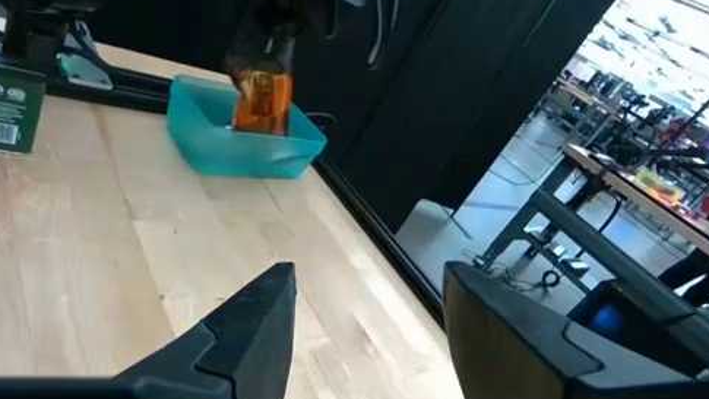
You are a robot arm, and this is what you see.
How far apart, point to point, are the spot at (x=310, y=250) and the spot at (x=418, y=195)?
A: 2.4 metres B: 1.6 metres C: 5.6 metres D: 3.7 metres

B: 1.6 metres

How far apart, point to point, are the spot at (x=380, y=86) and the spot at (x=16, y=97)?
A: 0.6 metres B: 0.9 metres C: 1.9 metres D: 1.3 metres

D: 1.3 metres

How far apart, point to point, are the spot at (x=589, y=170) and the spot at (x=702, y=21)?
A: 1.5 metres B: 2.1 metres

B: 2.1 metres

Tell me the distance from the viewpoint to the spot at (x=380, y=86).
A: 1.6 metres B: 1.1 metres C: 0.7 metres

A: 1.6 metres

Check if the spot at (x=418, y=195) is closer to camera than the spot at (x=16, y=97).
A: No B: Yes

A: No

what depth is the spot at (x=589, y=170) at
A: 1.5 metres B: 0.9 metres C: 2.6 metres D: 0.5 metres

C: 2.6 metres

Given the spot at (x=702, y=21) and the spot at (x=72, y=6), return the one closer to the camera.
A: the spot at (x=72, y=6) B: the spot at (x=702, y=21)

A: the spot at (x=72, y=6)

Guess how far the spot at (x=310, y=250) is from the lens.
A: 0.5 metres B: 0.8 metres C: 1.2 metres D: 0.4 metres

A: 0.5 metres

